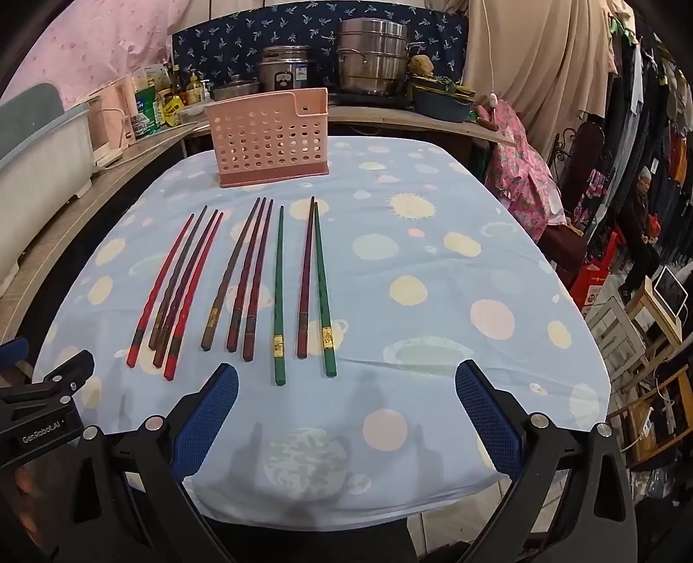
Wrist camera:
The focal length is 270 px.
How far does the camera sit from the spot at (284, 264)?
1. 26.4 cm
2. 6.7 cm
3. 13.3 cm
1
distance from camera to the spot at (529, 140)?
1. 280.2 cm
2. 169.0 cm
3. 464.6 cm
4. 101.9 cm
4
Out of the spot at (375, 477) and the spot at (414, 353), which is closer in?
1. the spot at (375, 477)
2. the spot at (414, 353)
1
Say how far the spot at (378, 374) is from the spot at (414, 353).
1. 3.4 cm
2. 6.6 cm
1
